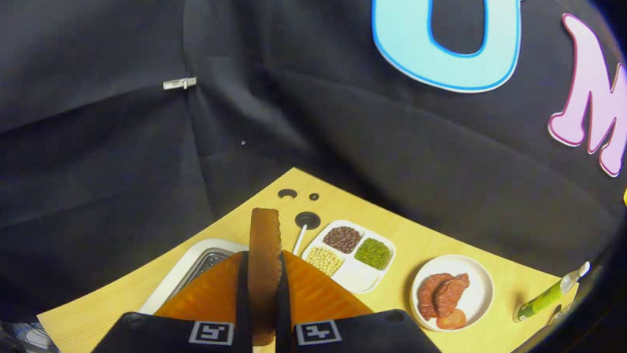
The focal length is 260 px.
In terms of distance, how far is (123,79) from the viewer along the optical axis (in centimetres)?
48.9

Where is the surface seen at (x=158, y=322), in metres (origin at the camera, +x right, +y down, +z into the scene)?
(-0.047, 0.058, 0.060)

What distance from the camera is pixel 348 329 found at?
2.80 inches

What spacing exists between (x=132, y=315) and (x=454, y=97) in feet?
1.748

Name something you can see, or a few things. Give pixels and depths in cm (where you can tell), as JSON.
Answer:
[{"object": "white divided dish", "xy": [355, 277], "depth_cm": 42.6}, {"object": "dark round fitting", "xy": [307, 222], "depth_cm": 53.7}, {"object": "green bottle", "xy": [543, 302]}, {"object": "white round plate", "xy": [480, 288]}, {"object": "metal tray", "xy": [184, 269], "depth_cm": 24.7}]

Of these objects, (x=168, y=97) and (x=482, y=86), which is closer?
(x=482, y=86)

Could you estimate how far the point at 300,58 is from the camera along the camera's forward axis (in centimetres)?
54.3

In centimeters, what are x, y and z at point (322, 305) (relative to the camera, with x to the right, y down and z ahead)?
(0.6, 6.0, 9.3)

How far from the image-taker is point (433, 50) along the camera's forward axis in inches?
14.97

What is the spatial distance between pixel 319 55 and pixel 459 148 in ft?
1.235

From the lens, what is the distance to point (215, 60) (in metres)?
0.644

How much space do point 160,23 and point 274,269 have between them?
76.7cm

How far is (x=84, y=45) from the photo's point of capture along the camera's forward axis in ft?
1.145

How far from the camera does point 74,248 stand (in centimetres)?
50.6

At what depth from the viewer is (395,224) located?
563 millimetres

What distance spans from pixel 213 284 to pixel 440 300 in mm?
434

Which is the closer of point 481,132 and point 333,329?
point 333,329

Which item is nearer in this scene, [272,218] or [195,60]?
[272,218]
